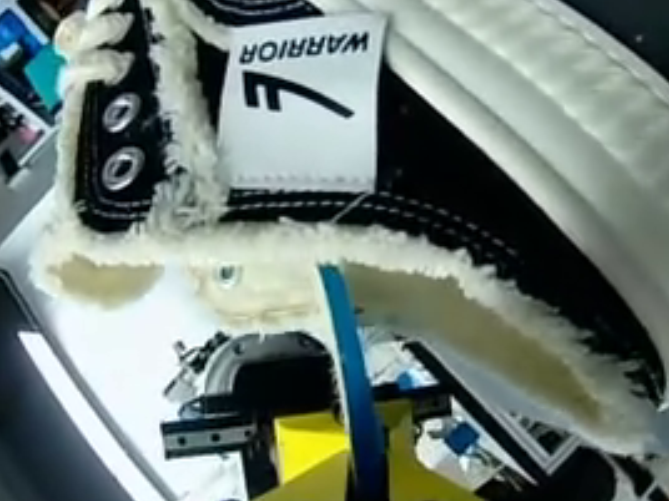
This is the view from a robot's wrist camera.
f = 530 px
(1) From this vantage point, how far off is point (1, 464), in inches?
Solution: 92.5 in
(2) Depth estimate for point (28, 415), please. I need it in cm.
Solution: 257.0 cm
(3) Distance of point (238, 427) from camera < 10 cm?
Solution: no
